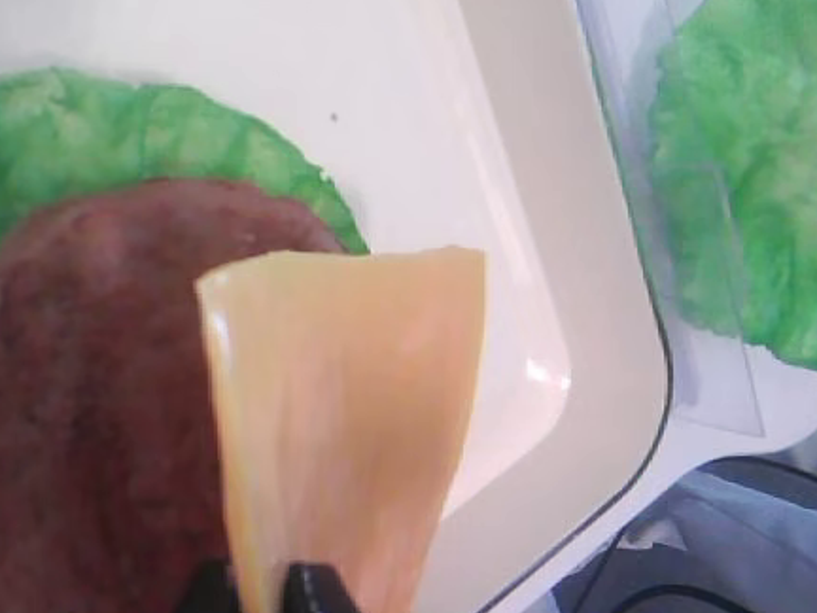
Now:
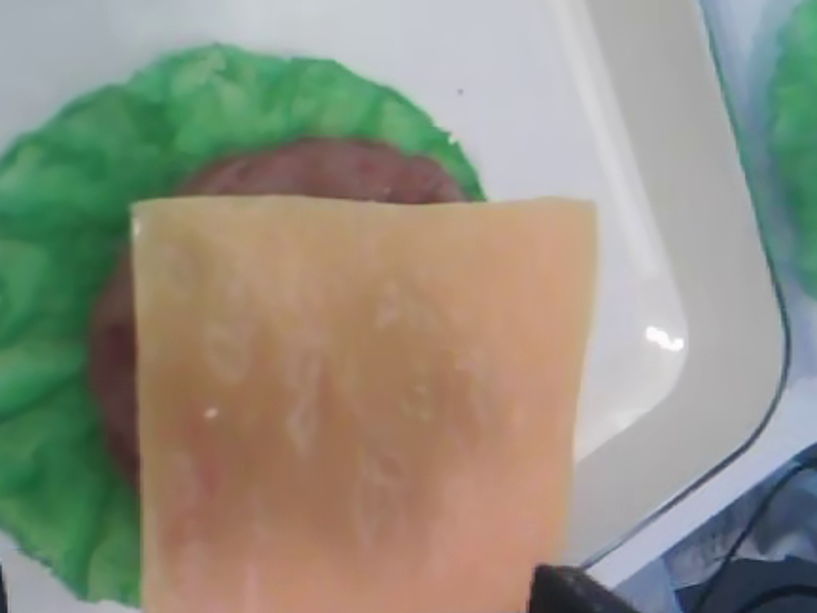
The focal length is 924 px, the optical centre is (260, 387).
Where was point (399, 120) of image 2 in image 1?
[266, 154]
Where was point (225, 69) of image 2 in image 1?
[65, 96]
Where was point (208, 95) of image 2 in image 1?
[46, 127]
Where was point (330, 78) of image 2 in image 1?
[187, 107]
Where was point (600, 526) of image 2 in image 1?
[488, 574]
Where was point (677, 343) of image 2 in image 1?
[560, 380]
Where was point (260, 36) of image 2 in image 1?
[107, 54]
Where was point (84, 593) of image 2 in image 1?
out of view
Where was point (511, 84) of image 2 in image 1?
[388, 109]
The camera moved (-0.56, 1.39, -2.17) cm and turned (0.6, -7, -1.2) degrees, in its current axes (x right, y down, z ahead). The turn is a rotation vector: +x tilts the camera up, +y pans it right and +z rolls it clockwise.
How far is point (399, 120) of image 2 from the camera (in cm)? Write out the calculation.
Same point in image 1: (266, 154)
Lens distortion: small
With the camera's turn undone = (266, 154) rotated by (-0.6, 7, 1.2) degrees = (384, 164)
Parallax in y = 164 - 120 = 44 px
Pixels from centre = 164 - 387 = -223 px
Depth = (focal length × move down - pixels from centre × move ahead) / parallax = (924 × 1.39 - (-223) × (-2.17)) / 44 = (1284.36 - 483.91) / 44 = 800.45 / 44 = 18.2 cm
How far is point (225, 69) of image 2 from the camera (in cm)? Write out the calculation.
Same point in image 1: (65, 96)
Lens distortion: small
With the camera's turn undone = (65, 96) rotated by (-0.6, 7, 1.2) degrees = (187, 109)
Parallax in y = 109 - 69 = 40 px
Pixels from centre = 109 - 387 = -278 px
Depth = (focal length × move down - pixels from centre × move ahead) / parallax = (924 × 1.39 - (-278) × (-2.17)) / 40 = (1284.36 - 603.26) / 40 = 681.1 / 40 = 17.0 cm
